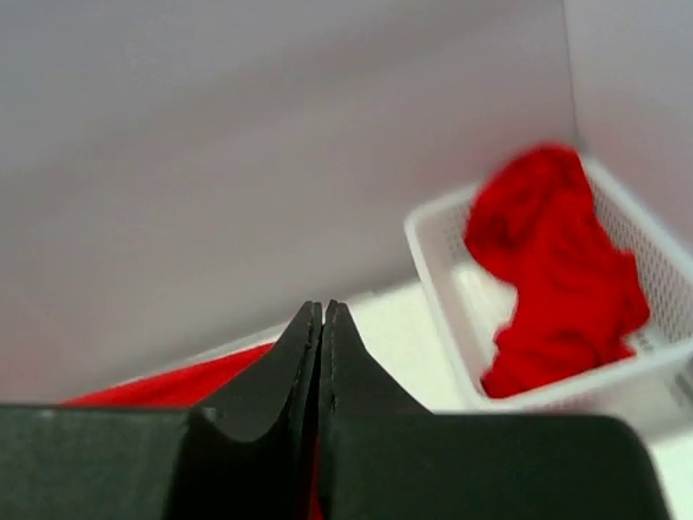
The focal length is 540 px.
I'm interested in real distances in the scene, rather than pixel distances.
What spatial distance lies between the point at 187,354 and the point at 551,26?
71.3 cm

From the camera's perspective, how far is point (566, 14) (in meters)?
0.632

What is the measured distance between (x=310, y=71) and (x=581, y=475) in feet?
2.137

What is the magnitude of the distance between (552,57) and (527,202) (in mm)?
191

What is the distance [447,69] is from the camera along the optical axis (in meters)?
0.660

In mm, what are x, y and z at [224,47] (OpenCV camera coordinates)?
(-137, -239, 606)

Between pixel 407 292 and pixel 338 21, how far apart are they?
393 mm

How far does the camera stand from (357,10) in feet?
1.971

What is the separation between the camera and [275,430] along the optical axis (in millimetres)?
67

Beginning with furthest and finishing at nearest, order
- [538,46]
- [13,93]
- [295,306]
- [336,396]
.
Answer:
[295,306]
[538,46]
[13,93]
[336,396]

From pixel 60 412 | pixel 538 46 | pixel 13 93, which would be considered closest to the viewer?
pixel 60 412

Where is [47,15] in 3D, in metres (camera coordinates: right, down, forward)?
(-0.312, -0.255, 0.559)

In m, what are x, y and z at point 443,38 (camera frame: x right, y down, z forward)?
(0.114, -0.262, 0.635)

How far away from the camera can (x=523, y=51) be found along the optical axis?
65.9 centimetres

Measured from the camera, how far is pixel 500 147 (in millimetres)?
739

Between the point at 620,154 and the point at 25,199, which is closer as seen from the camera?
the point at 620,154

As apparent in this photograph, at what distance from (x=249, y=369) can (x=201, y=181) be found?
64.4 centimetres

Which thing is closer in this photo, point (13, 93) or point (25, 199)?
point (13, 93)

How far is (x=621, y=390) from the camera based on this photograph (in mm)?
535

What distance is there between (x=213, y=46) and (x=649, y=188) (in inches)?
20.09

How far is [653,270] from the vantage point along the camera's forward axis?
0.602 meters

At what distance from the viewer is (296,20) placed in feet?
1.961

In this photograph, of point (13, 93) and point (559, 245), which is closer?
point (13, 93)
